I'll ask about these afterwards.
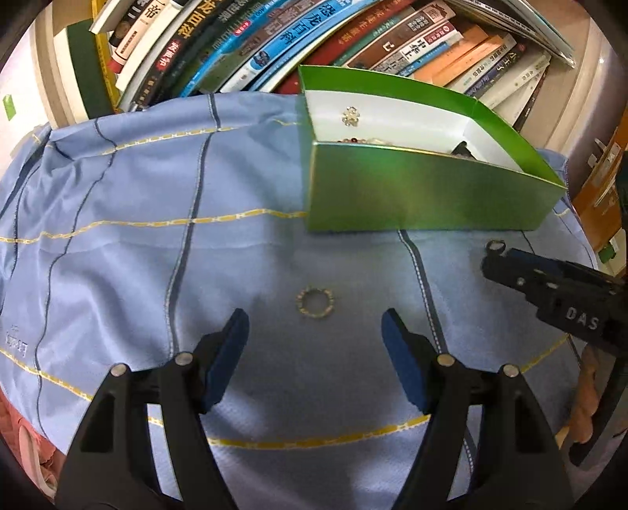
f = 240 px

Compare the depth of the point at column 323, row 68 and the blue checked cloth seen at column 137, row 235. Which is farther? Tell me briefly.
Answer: Probably the point at column 323, row 68.
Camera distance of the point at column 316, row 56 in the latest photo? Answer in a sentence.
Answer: The depth is 22.7cm.
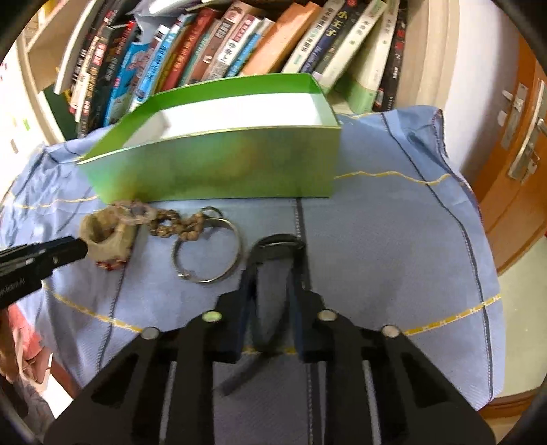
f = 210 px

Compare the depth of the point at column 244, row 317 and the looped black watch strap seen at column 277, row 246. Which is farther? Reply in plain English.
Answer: The looped black watch strap seen at column 277, row 246, by depth.
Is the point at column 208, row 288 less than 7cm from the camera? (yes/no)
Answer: no
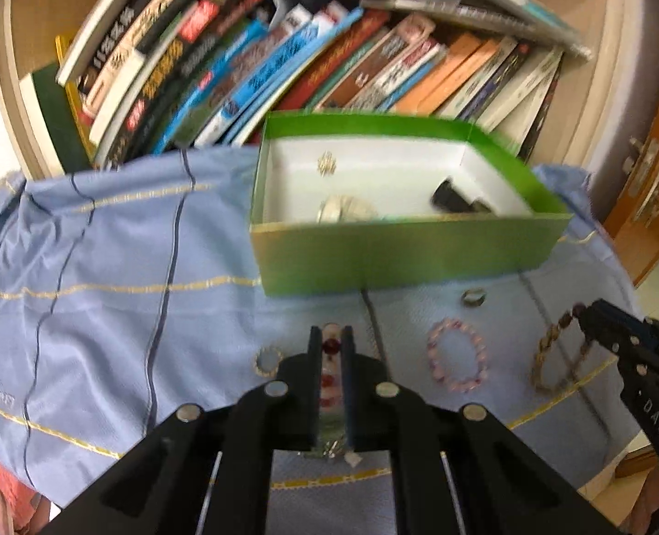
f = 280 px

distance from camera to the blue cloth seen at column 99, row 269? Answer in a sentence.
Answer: That's 22.5cm.
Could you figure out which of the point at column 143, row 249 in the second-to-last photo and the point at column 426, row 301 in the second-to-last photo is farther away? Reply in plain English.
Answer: Looks like the point at column 143, row 249 in the second-to-last photo.
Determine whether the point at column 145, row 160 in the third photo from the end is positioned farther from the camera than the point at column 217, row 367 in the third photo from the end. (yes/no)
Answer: yes
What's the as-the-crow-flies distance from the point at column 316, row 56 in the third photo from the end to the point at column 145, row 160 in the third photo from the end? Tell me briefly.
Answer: Roughly 24.1cm in a straight line.
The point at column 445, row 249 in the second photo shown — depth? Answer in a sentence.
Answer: That's 14.4cm.
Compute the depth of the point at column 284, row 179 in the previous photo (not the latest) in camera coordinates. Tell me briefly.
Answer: Around 17.6cm.
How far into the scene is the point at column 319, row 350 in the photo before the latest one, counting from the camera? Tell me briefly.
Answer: Looks like 6.3cm.
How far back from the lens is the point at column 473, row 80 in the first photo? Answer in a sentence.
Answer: I'd say 23.8cm.
